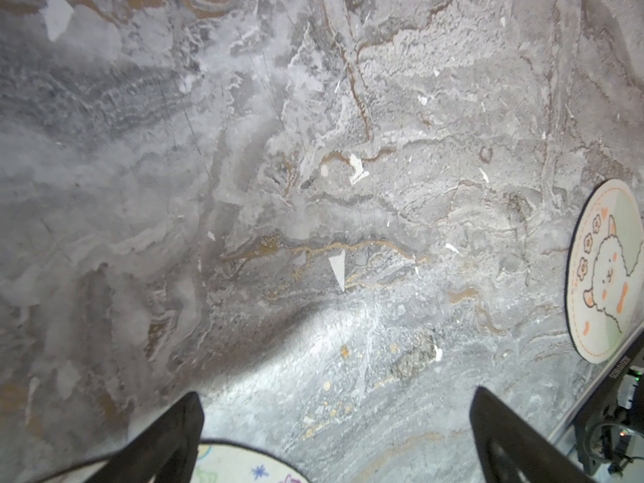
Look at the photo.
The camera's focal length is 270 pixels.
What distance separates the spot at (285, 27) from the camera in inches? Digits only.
4.7

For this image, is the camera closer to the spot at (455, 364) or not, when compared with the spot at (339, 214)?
no

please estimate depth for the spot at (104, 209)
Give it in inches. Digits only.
3.9

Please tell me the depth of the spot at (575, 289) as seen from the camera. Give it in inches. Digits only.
9.3

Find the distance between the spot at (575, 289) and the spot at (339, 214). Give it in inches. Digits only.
10.0

